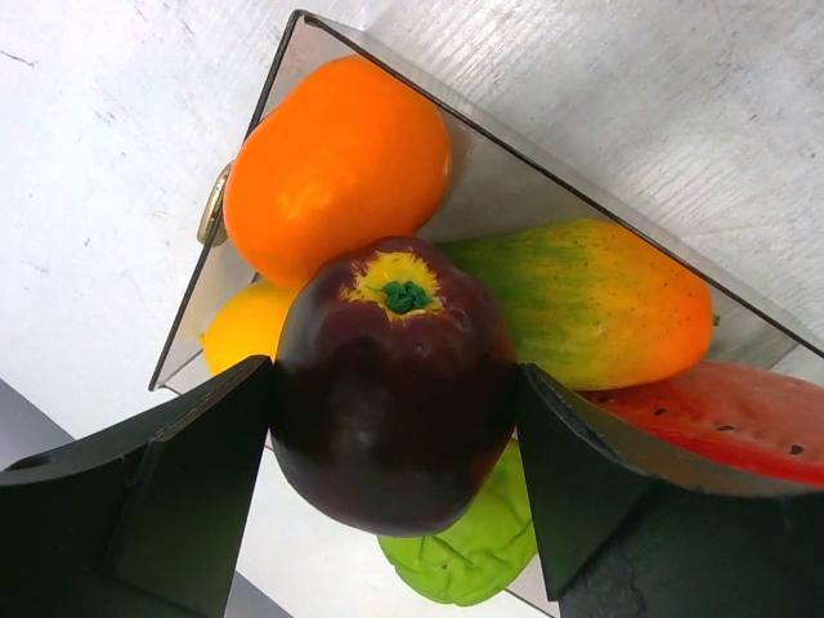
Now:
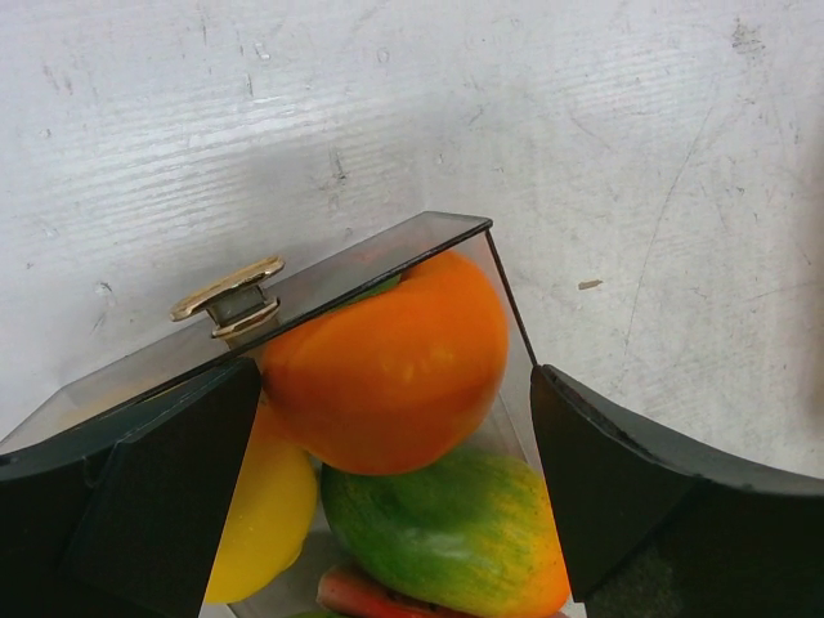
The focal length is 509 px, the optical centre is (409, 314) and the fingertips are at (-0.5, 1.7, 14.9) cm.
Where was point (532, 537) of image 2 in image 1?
[586, 290]
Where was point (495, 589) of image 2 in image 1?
[565, 355]
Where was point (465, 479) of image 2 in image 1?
[492, 262]
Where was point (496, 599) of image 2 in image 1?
[575, 365]
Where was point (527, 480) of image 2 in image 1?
[567, 237]
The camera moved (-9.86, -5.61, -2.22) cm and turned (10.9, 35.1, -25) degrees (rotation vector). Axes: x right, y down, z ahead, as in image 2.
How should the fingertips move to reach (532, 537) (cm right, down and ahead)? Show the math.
Match in image 1: (586, 290)
Lens distortion: small
Corrected for the turn = (586, 290) rotated by (-10.9, -35.1, 25) degrees = (244, 395)
Parallax in x = 244 − 532 = -288 px
Pixels from centre = 244 − 409 = -165 px
Depth = (focal length × move right − pixels from centre × move ahead) / parallax = (509 × (-9.86) − (-165) × (-2.22)) / (-288) = (-5018.74 − 366.3) / (-288) = -5385.04 / (-288) = 18.7 cm
Right of the camera = (x − centre x) × depth / focal length = (532 − 409) × 18.7 / 509 = 4.5 cm
Down from the camera = (y − centre y) × depth / focal length = (537 − 314) × 18.7 / 509 = 8.2 cm
From the fingertips = (right, down, depth) − fingertips = (4.5, 8.2, 18.7) − (-0.5, 1.7, 14.9) = (5.0, 6.5, 3.8) cm
Would the fingertips close on that exact spot? no
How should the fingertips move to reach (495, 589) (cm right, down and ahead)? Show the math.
Match in image 1: (565, 355)
Lens distortion: small
Corrected for the turn = (565, 355) rotated by (-10.9, -35.1, 25) degrees = (194, 452)
Parallax in x = 194 − 495 = -301 px
Pixels from centre = 194 − 409 = -215 px
Depth = (focal length × move right − pixels from centre × move ahead) / parallax = (509 × (-9.86) − (-215) × (-2.22)) / (-301) = (-5018.74 − 477.3) / (-301) = -5496.04 / (-301) = 18.3 cm
Right of the camera = (x − centre x) × depth / focal length = (495 − 409) × 18.3 / 509 = 3.1 cm
Down from the camera = (y − centre y) × depth / focal length = (589 − 314) × 18.3 / 509 = 9.9 cm
From the fingertips = (right, down, depth) − fingertips = (3.1, 9.9, 18.3) − (-0.5, 1.7, 14.9) = (3.6, 8.2, 3.4) cm
Would the fingertips close on that exact spot? no
